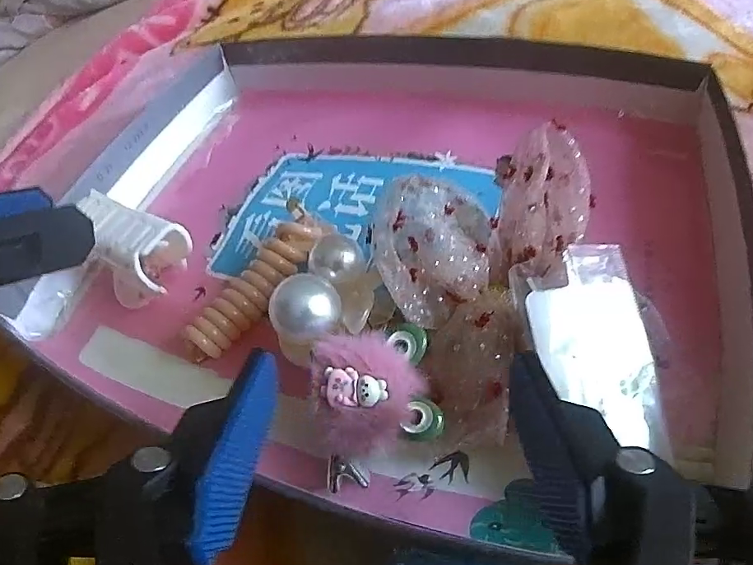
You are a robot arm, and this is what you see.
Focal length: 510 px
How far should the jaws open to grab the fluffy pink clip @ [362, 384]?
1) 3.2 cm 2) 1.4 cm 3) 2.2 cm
1
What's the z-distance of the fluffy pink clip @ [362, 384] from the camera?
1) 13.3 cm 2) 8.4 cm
1
